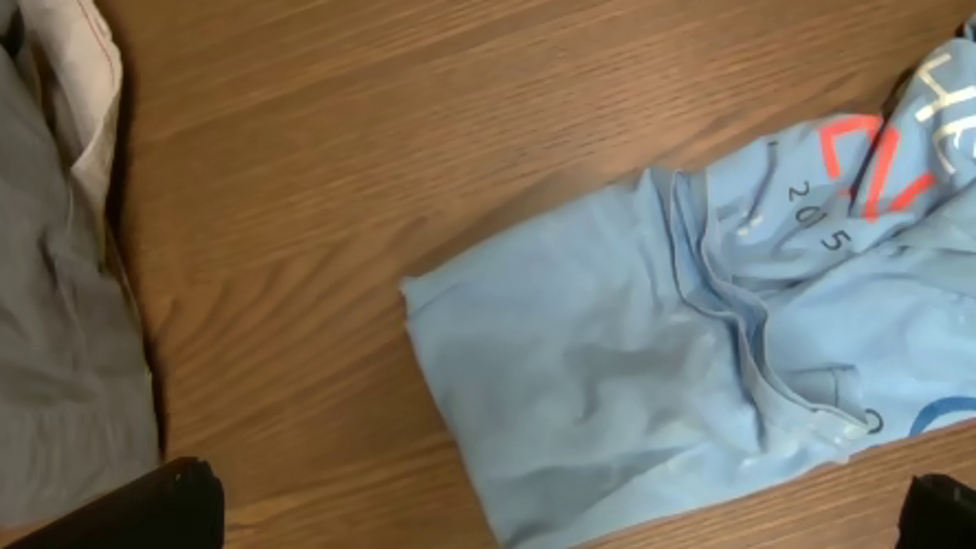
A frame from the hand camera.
[INFO] L/R offset from the fingertips to the light blue T-shirt at (779, 308): right 11.3 cm
[INFO] left or right from the jaws to the grey garment at (18, 337): left
[INFO] the grey garment at (18, 337) approach depth from the fingertips: 20.6 cm
[INFO] the light blue T-shirt at (779, 308) depth along approach from the fingertips: 25.4 cm
